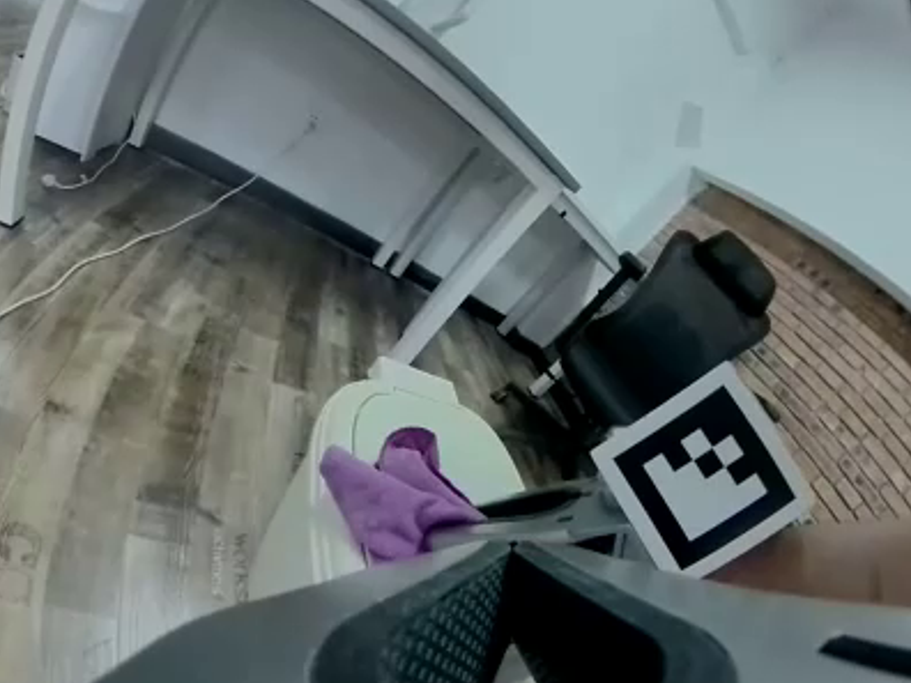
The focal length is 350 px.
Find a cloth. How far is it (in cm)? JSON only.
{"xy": [401, 497], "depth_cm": 21.0}
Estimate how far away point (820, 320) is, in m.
1.101
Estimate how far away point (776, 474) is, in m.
0.106
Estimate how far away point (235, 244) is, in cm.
88.2
